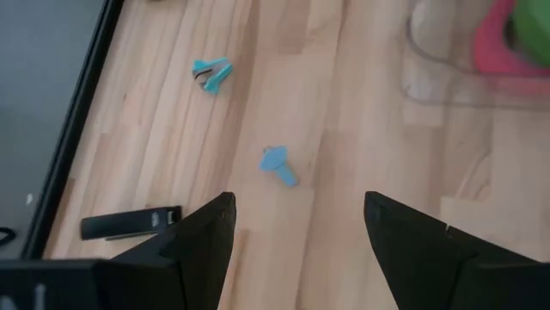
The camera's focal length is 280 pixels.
Which is closest to the camera between the spot at 198,137 and the spot at 433,255?
A. the spot at 433,255
B. the spot at 198,137
A

Which is closest to the camera between the spot at 225,216 and the spot at 317,60?
A. the spot at 317,60
B. the spot at 225,216
B

Need depth of the spot at 534,165 from the camera.
A. 290mm
B. 142mm
A

How far is the spot at 369,114 from me, looking through this camera?
A. 86mm
B. 217mm
C. 137mm
D. 344mm
D

Find the depth of the spot at 250,194.
A. 74mm
B. 163mm
C. 34mm
D. 358mm
D

